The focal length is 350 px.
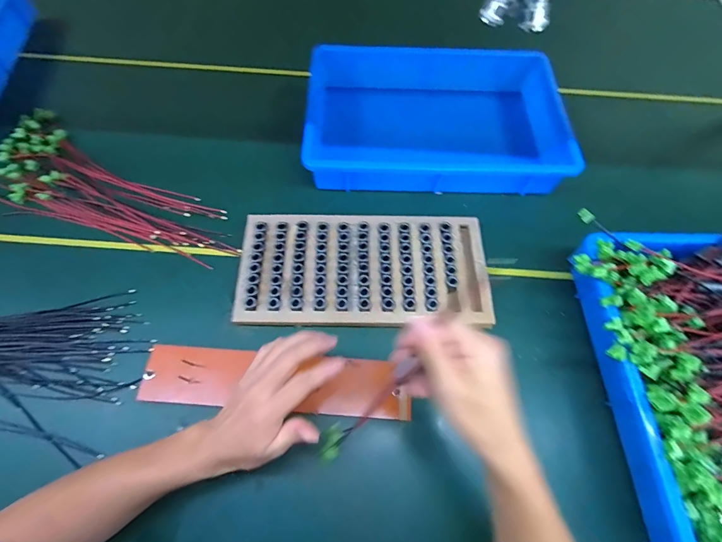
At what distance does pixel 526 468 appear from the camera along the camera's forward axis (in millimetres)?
286

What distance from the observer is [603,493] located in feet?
1.434

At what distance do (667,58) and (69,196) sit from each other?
51.40 inches

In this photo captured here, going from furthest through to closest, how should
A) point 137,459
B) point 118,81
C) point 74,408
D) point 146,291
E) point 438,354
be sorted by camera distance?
point 118,81 → point 146,291 → point 74,408 → point 137,459 → point 438,354

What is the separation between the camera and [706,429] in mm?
364

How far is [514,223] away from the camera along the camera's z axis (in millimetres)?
606

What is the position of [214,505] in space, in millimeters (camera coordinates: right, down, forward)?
(-165, 264, 400)

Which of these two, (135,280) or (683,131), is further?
(683,131)

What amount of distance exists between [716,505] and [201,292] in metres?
0.633

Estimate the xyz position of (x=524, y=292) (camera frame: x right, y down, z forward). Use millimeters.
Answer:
(239, 31, 518)

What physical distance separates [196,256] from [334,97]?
37.2cm

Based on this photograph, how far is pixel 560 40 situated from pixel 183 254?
1.058 meters

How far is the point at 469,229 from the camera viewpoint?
1.799 feet

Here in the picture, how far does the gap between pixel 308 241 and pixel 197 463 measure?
0.992 feet

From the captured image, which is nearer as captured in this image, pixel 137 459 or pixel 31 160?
pixel 137 459

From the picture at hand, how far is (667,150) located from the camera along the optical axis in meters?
0.741

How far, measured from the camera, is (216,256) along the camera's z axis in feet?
1.753

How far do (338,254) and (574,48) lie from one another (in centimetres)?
91.9

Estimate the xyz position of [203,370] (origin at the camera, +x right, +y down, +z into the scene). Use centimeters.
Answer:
(-20.5, 12.9, 46.2)

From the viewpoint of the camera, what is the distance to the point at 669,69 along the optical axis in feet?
2.853

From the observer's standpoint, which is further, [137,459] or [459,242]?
[459,242]

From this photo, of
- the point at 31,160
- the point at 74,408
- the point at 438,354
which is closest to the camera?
the point at 438,354

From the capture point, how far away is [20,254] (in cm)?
52.2
